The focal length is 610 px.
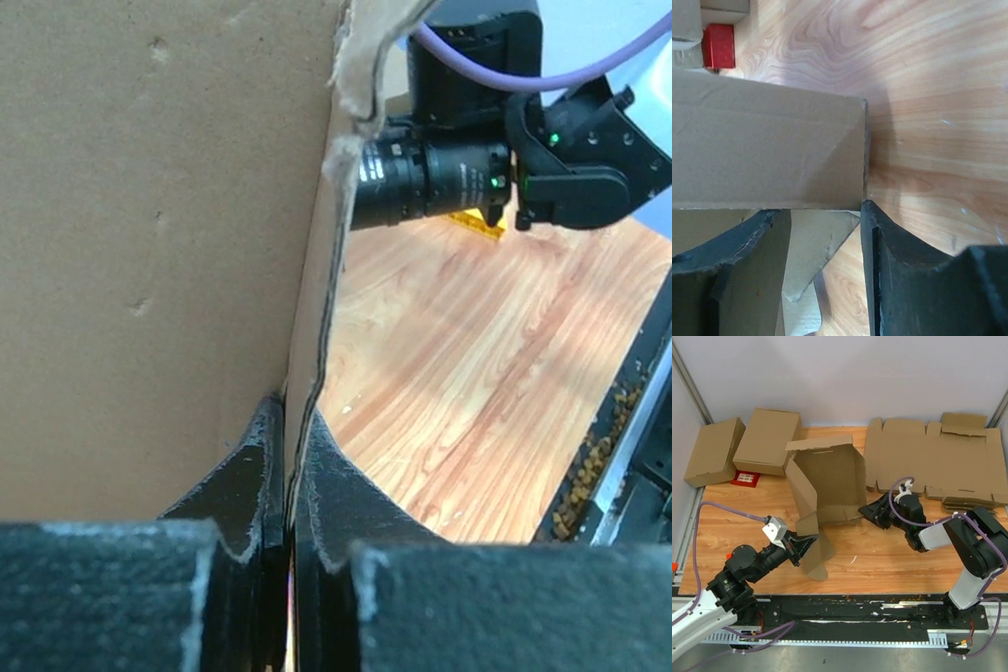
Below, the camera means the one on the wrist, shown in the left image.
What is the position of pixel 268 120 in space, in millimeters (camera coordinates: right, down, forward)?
(-12, -37, 104)

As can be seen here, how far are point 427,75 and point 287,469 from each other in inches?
10.80

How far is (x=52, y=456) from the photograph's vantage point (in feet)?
0.58

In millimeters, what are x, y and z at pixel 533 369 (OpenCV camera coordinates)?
(152, 26, 482)

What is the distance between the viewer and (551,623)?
3.2 cm

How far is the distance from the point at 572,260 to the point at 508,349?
171 millimetres

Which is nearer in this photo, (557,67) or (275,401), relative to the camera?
(275,401)

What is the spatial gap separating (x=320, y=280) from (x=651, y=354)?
515mm

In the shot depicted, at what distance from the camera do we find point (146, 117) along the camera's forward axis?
10.7cm

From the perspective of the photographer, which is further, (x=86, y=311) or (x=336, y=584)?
(x=86, y=311)

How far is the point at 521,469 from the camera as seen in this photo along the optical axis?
41.1cm

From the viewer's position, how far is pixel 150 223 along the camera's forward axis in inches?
4.71

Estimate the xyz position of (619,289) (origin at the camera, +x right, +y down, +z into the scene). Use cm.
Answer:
(27.1, -4.5, 59.8)

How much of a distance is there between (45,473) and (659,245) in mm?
683

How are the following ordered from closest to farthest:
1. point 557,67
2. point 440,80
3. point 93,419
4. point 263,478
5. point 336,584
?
point 336,584 → point 263,478 → point 93,419 → point 440,80 → point 557,67

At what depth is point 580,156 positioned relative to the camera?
331mm

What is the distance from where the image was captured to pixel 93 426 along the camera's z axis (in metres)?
0.16

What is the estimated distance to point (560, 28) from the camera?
27.39 inches

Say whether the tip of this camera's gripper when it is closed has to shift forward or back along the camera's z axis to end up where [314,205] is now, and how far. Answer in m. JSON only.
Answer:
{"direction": "back", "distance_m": 0.037}

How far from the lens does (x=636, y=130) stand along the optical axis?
32.0cm

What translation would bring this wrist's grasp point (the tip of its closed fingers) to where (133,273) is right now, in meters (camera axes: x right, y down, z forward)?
(-0.032, -0.032, -0.021)

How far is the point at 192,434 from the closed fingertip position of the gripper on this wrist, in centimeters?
2.6

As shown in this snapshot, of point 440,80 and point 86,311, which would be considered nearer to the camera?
point 86,311

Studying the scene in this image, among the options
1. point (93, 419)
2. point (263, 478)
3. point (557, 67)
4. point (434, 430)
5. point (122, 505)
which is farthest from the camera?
point (557, 67)

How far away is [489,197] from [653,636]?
353 millimetres

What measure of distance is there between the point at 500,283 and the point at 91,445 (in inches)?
17.30

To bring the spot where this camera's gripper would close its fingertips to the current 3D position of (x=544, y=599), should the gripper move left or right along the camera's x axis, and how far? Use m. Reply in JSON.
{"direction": "right", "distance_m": 0.023}
